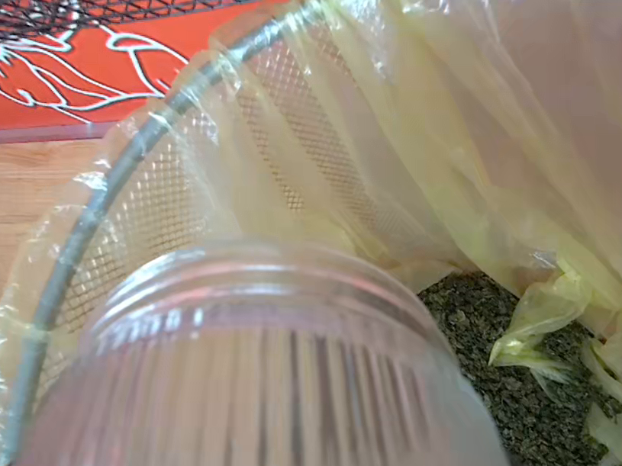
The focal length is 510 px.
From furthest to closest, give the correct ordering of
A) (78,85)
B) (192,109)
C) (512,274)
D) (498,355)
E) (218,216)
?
1. (78,85)
2. (498,355)
3. (512,274)
4. (218,216)
5. (192,109)

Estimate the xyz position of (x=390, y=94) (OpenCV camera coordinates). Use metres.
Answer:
(0.028, -0.048, 0.189)

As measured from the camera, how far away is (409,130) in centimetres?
20.3

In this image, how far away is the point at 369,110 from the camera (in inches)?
7.85

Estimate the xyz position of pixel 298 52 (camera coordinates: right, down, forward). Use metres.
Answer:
(-0.005, -0.061, 0.180)

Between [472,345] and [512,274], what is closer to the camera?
[512,274]

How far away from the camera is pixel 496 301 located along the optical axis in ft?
1.17

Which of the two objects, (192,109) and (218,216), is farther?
(218,216)

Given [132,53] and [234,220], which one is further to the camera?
[132,53]

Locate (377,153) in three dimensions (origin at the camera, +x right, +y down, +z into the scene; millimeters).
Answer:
(28, -33, 225)

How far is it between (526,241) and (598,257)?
0.099 feet

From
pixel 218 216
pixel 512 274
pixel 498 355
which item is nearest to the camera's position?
pixel 218 216

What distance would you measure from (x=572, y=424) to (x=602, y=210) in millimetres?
187

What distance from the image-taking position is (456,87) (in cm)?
17.9

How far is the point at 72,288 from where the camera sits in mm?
166

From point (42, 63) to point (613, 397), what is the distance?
0.57 metres

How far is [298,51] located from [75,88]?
1.539 ft

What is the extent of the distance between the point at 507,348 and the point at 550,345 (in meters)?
0.03

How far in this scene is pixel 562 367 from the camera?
13.74 inches

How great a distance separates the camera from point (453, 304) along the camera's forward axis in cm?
36.0

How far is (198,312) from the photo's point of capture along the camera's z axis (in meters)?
0.08

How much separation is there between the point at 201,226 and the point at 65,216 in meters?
0.05

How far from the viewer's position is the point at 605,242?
224mm
